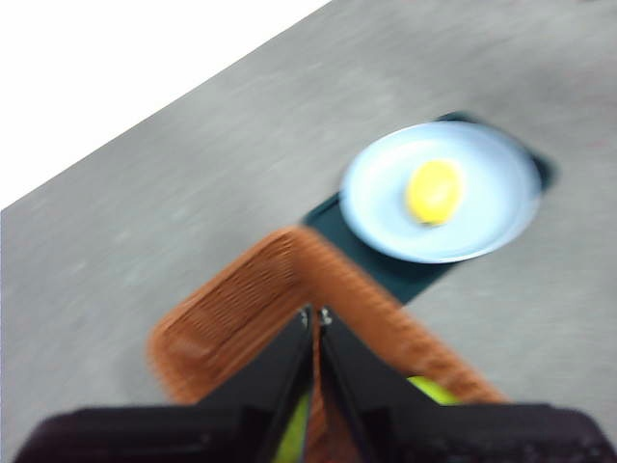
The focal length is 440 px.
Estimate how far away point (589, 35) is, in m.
0.688
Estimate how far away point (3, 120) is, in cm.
58.0
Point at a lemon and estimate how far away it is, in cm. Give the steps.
Location: (434, 192)
Edge pixels: (433, 160), (433, 224)
Size in pixels = 224 - 160 = 64 px
Real size: about 7.4 cm
Distance from the camera = focal length * real size / size in pixels = 440 * 7.4 / 64 = 50.9 cm
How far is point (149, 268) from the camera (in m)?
0.516
